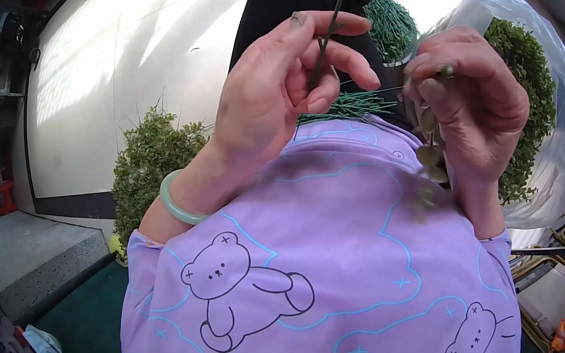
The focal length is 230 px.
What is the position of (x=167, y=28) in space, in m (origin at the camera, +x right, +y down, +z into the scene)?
(-0.500, -0.608, 0.733)

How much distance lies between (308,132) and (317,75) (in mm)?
122

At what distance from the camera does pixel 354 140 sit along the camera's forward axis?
26.6 centimetres

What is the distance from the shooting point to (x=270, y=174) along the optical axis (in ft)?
0.738

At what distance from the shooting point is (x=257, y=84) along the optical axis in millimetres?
113

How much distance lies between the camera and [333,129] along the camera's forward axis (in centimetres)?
27.2

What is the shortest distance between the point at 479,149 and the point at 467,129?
0.67 inches

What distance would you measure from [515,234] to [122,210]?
1801 millimetres

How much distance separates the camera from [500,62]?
59 millimetres

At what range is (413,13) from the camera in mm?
524

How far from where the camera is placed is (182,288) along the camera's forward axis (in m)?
0.159

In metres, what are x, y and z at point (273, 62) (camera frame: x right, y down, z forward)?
(-0.005, -0.060, 0.111)

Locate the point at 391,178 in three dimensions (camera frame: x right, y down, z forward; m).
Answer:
(0.107, 0.003, 0.210)

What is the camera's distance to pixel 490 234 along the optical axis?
0.626 feet

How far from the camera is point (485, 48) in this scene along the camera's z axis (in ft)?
0.204

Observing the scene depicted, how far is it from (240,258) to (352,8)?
306mm
